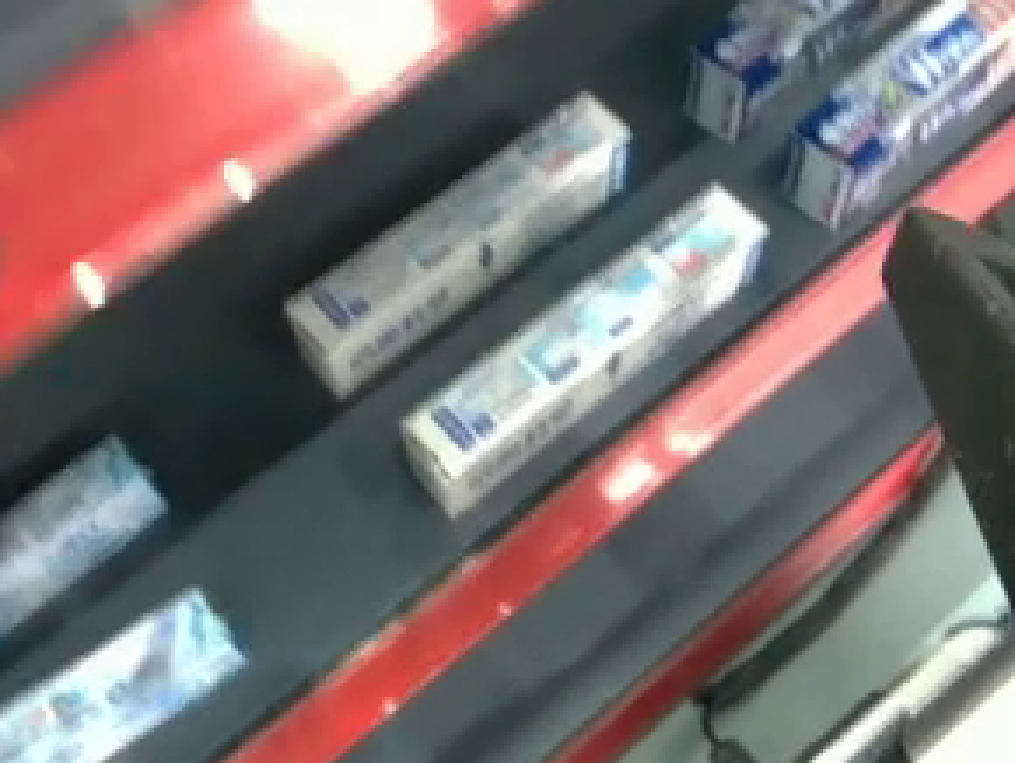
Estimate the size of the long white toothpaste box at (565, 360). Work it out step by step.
Actual size ~ 23.1 cm
Edges: (421, 476), (749, 214)
Apparent size = sqrt((749 - 421)**2 + (476 - 214)**2) = 420 px
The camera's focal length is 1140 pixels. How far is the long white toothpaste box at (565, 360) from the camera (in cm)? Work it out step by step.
Depth = focal length * actual size / apparent size = 1140 * 23.1 / 420 = 62.7 cm
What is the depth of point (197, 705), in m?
0.565
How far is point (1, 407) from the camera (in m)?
0.657
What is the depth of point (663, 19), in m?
0.752
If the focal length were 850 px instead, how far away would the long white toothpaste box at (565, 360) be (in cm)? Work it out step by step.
Depth = focal length * actual size / apparent size = 850 * 23.1 / 420 = 46.8 cm
